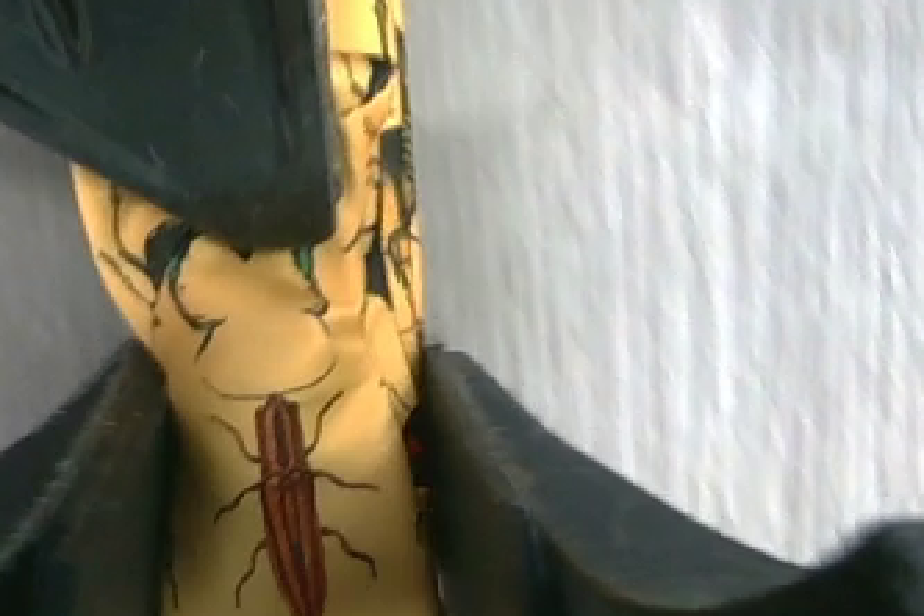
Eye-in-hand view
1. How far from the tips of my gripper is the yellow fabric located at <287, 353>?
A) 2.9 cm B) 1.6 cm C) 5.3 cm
A
